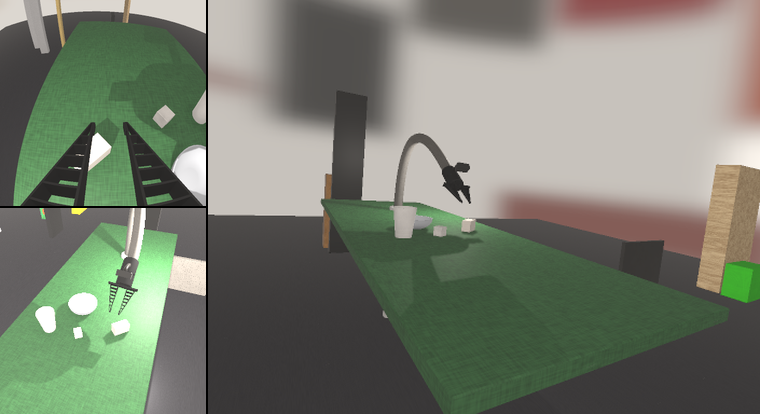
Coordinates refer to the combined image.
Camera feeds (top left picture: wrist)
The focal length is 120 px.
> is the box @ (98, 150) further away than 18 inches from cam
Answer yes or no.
no
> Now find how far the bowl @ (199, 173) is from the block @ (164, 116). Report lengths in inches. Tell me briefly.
The estimated distance from the bowl @ (199, 173) to the block @ (164, 116) is 6.6 inches.
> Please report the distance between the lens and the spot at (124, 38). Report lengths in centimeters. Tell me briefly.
The z-distance from the camera to the spot at (124, 38) is 56.3 centimeters.
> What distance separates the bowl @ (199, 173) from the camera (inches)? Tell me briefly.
From the lens, the bowl @ (199, 173) is about 7.5 inches away.
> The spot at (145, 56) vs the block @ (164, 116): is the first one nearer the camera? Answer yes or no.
no
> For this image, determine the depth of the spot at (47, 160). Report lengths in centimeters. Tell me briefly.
The estimated depth of the spot at (47, 160) from the camera is 22.4 centimeters.
